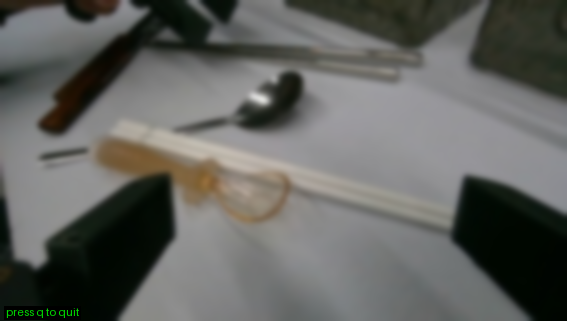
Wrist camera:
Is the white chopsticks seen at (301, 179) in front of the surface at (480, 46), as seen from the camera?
yes
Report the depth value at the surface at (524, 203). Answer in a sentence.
The distance between the lens and the surface at (524, 203) is 0.068 m.
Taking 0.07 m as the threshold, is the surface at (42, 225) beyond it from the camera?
yes
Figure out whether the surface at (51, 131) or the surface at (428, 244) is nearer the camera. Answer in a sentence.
For the surface at (428, 244) versus the surface at (51, 131), closer to the camera is the surface at (428, 244).
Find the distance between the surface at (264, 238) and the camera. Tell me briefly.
The camera depth at the surface at (264, 238) is 0.135 m.
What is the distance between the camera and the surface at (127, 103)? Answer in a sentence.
In camera coordinates, the surface at (127, 103) has a depth of 0.225 m.
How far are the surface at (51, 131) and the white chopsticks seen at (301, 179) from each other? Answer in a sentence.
A straight line from the surface at (51, 131) to the white chopsticks seen at (301, 179) would be 0.193 m long.
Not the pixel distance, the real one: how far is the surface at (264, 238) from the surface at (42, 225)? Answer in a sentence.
The estimated distance from the surface at (42, 225) to the surface at (264, 238) is 0.130 m.
